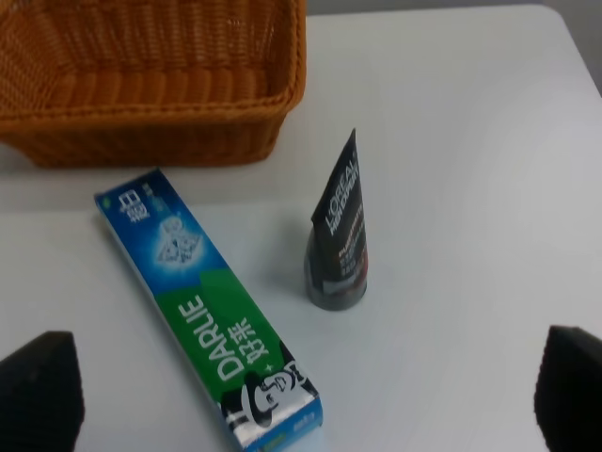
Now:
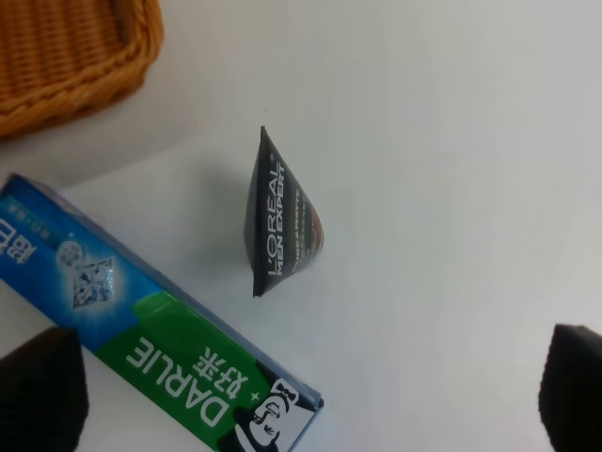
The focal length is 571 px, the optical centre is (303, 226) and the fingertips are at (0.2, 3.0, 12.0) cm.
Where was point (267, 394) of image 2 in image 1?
[280, 369]
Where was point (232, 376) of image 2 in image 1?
[256, 346]
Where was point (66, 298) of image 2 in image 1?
[154, 252]
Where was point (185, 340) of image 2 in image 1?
[230, 308]
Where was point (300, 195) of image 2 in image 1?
[361, 214]
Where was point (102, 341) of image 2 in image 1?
[165, 288]
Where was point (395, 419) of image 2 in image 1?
out of view
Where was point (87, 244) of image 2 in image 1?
[186, 223]
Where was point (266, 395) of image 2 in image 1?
[278, 370]
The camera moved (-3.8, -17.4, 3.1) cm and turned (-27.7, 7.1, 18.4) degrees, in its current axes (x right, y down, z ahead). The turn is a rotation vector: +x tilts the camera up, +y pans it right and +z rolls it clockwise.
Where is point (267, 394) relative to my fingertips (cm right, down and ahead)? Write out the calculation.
Same point in image 1: (280, 369)
Lens distortion: small
Without the rotation = (280, 369) rotated by (27.7, -7.1, -18.4) degrees = (210, 104)
Shift in y = 104 − 394 = -290 px
Pixels from centre = 104 − 226 = -122 px
Depth = (focal length × move down − pixels from centre × move ahead) / shift = (571 × (-17.4) − (-122) × 3.1) / (-290) = (-9935.4 − (-378.2)) / (-290) = -9557.2 / (-290) = 33.0 cm
Right of the camera = (x − centre x) × depth / focal length = (267 − 303) × 33.0 / 571 = -2.1 cm
Down from the camera = (y − centre y) × depth / focal length = (394 − 226) × 33.0 / 571 = 9.7 cm
Offset = (right, down, depth) − fingertips = (-2.1, 9.7, 33.0) − (0.2, 3.0, 12.0) = (-2.3, 6.7, 21.0) cm
Would the fingertips close on that exact spot? no
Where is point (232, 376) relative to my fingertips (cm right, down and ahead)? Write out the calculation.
Same point in image 1: (256, 346)
Lens distortion: small
Without the rotation = (256, 346) rotated by (27.7, -7.1, -18.4) degrees = (179, 90)
Shift in y = 90 − 376 = -286 px
Pixels from centre = 90 − 226 = -136 px
Depth = (focal length × move down − pixels from centre × move ahead) / shift = (571 × (-17.4) − (-136) × 3.1) / (-286) = (-9935.4 − (-421.6)) / (-286) = -9513.8 / (-286) = 33.3 cm
Right of the camera = (x − centre x) × depth / focal length = (232 − 303) × 33.3 / 571 = -4.1 cm
Down from the camera = (y − centre y) × depth / focal length = (376 − 226) × 33.3 / 571 = 8.7 cm
Offset = (right, down, depth) − fingertips = (-4.1, 8.7, 33.3) − (0.2, 3.0, 12.0) = (-4.3, 5.7, 21.3) cm
Would the fingertips close on that exact spot? no
